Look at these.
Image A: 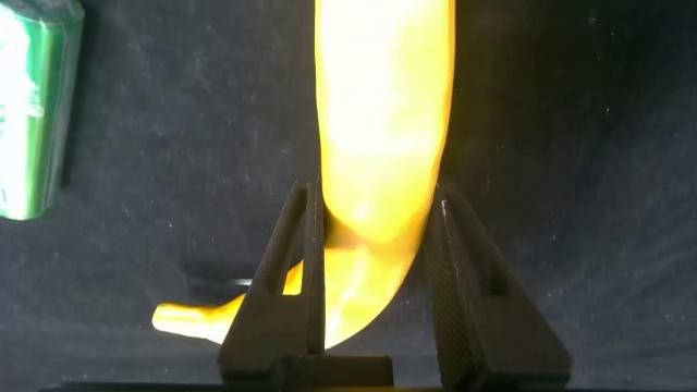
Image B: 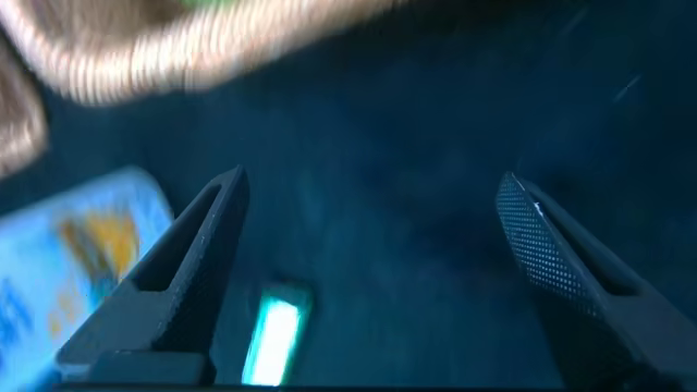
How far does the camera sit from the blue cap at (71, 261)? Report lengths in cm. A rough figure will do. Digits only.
15

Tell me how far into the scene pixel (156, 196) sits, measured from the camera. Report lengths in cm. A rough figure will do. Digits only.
21

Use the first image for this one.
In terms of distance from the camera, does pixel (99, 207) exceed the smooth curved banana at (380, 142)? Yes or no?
yes

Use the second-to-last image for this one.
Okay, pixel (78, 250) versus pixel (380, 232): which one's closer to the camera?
pixel (380, 232)

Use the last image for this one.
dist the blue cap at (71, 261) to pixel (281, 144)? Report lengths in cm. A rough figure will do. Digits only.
11

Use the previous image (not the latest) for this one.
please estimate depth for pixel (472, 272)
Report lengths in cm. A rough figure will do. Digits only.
9

